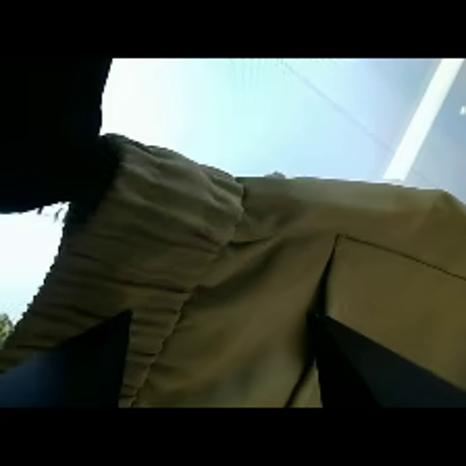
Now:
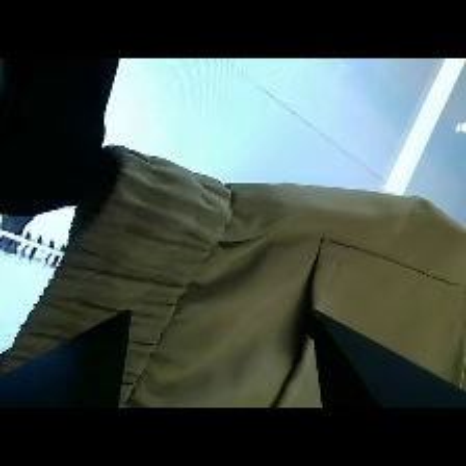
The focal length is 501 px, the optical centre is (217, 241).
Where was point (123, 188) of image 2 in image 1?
[122, 184]
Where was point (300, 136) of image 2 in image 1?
[315, 123]
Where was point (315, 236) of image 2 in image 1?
[330, 233]
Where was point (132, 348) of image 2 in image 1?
[131, 359]
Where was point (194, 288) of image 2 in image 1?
[200, 292]
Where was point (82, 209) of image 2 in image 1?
[76, 204]
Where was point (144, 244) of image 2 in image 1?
[146, 246]
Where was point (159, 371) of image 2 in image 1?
[161, 381]
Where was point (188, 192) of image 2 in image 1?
[195, 188]
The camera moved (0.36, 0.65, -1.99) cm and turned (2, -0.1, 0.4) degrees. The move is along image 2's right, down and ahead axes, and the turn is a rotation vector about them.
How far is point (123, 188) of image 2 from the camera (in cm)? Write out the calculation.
Same point in image 1: (122, 184)
Lens distortion: small
Corrected for the turn = (122, 184) rotated by (-2, 0.1, -0.4) degrees = (123, 202)
Shift in y = 202 - 188 = 14 px
Pixels from centre = 202 - 241 = -39 px
Depth = (focal length * move down - pixels from centre * move ahead) / shift = (501 * 0.65 - (-39) * (-1.99)) / 14 = (325.65 - 77.61) / 14 = 248.04 / 14 = 17.7 cm
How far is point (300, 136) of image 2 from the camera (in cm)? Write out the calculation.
Same point in image 1: (315, 123)
Lens distortion: small
Corrected for the turn = (315, 123) rotated by (-2, 0.1, -0.4) degrees = (314, 141)
Shift in x = 314 - 300 = 14 px
Pixels from centre = 314 - 217 = 97 px
Depth = (focal length * move right - pixels from centre * move ahead) / shift = (501 * 0.36 - 97 * (-1.99)) / 14 = (180.36 - (-193.03)) / 14 = 373.39 / 14 = 26.7 cm
